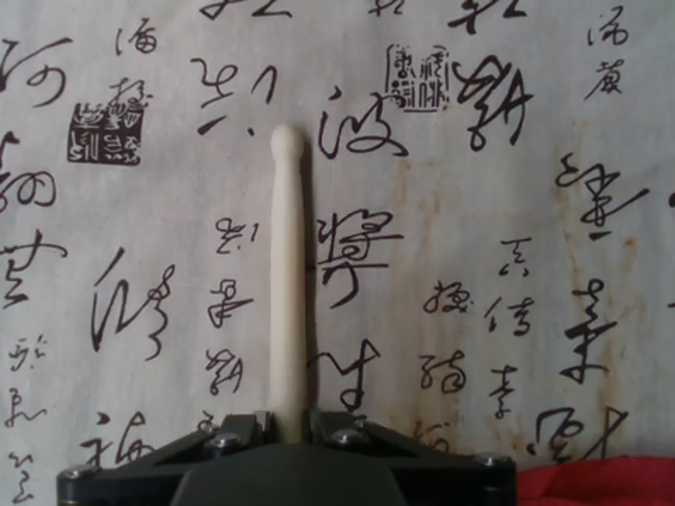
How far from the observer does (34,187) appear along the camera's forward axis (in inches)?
10.65

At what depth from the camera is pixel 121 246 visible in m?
0.27

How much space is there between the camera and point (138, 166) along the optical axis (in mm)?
274

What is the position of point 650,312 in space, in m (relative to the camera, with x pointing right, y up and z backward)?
(0.133, -0.025, -0.281)

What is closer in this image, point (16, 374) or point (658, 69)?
point (16, 374)

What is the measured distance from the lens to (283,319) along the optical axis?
250mm

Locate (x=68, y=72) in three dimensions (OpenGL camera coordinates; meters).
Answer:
(-0.120, 0.081, -0.277)

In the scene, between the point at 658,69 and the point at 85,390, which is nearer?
the point at 85,390

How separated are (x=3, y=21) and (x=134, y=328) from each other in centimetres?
15.1

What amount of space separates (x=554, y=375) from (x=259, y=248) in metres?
0.14

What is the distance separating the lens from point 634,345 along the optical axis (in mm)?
280

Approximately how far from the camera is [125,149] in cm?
27.3

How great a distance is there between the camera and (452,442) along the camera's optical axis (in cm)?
27.1

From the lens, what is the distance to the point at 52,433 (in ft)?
0.86

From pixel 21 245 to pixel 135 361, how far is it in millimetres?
71

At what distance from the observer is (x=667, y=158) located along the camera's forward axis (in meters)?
0.29

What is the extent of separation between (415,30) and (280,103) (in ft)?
0.23

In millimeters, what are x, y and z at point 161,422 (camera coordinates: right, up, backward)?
(-75, -72, -266)

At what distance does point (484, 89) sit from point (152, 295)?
0.563ft

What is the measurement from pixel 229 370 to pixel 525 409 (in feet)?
0.41
